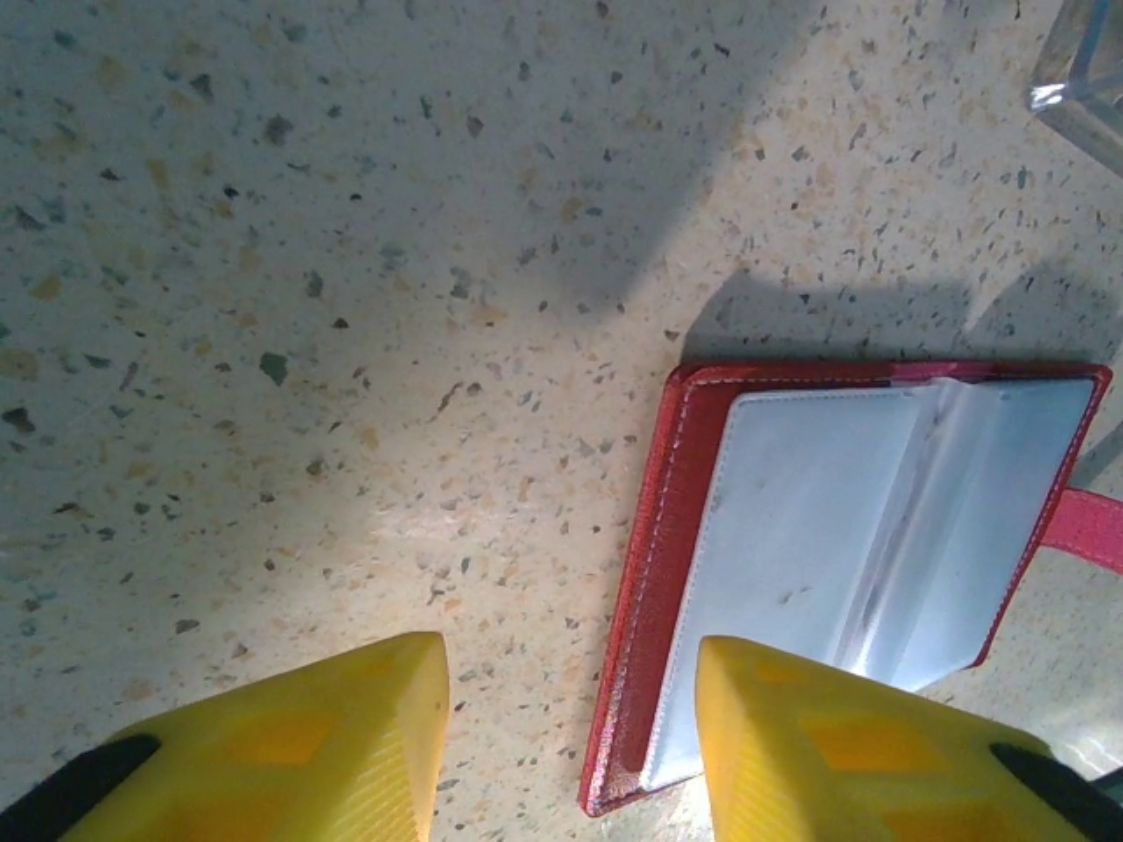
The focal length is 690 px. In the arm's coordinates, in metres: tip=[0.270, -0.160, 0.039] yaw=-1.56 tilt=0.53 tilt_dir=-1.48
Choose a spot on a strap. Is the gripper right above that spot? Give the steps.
Strap: pixel (1085, 527)
Spot straight below the gripper: (483, 557)
Gap right in the picture: about 0.195 m
Gap up in the picture: about -0.051 m, ignoring height (the point only appears above the landing spot because of the viewpoint)
Picture right, in the arm's axes = (cos(yaw), sin(yaw)) = (cos(-1.56), sin(-1.56)) = (0.011, -1.000)
Picture up, in the arm's axes = (-sin(yaw), cos(yaw)) = (1.000, 0.011)
Move = gap right * picture right + gap up * picture up = 0.195 * (0.011, -1.000) + (-0.051) * (1.000, 0.011) = (-0.049, -0.196) m
Target = tip + move = (0.270, -0.160) + (-0.049, -0.196) = (0.221, -0.356) m
Distance to move = sqrt((-0.049)^2 + (-0.196)^2) = 0.202 m
Lined up (within 0.02 m)? 0.202 >= 0.02, so no
